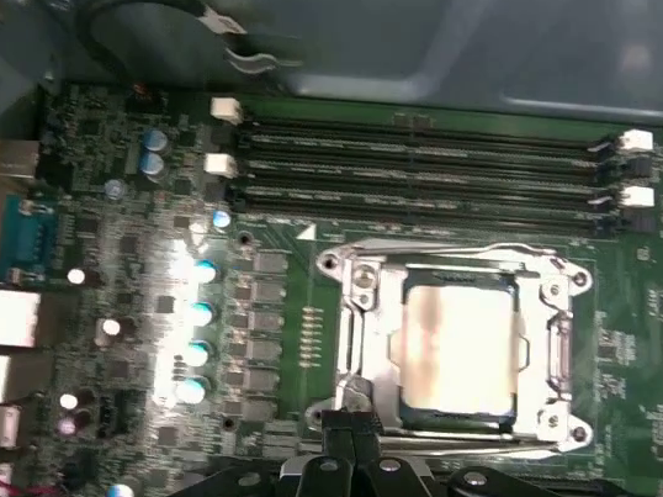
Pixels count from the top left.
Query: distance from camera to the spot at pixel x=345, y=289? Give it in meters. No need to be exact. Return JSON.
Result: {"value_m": 0.18}
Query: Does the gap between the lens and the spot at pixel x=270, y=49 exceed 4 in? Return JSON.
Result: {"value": true}
